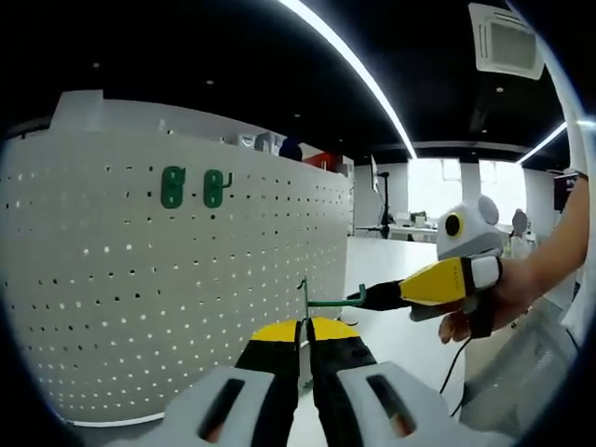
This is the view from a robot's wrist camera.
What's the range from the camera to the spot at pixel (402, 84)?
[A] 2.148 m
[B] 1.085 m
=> A
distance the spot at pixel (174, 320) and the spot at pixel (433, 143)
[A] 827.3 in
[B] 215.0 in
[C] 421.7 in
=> B
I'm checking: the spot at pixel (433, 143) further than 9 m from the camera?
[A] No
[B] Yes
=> A
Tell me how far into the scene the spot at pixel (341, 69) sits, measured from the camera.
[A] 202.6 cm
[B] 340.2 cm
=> A
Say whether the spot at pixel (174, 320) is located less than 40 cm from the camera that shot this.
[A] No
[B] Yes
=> B
